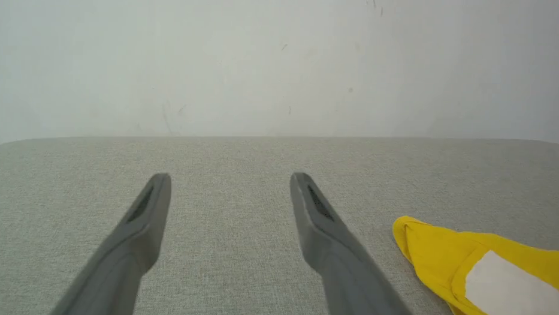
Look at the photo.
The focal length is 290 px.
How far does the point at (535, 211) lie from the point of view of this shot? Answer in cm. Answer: 35.7 cm.
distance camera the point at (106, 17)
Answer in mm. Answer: 476 mm.
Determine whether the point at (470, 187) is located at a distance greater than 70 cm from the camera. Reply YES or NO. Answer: NO.
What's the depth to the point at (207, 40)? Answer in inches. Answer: 21.0 in.
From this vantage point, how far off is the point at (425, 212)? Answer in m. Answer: 0.330 m.
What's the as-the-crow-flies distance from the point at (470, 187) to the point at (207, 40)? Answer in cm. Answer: 46.9 cm.
